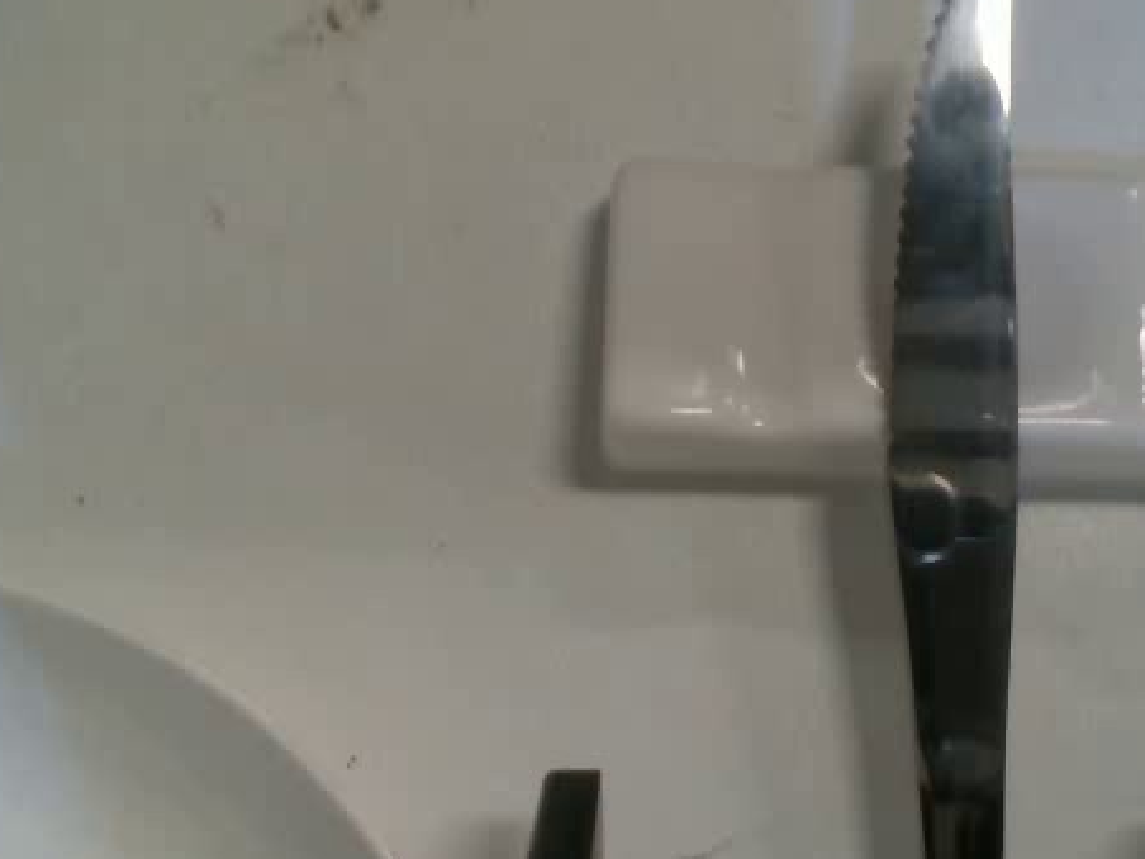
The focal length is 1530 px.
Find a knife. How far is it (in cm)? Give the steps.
Location: (956, 594)
Endpoints: (892, 509), (1014, 509)
Span in the image = 1014 − 892 = 122 px
Physical span ≈ 1.6 cm
Depth = focal length × physical span / span in the image = 1530 × 1.6 / 122 = 20.1 cm
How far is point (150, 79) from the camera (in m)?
0.23
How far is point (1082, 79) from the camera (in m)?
0.23
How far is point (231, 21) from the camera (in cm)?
23.3
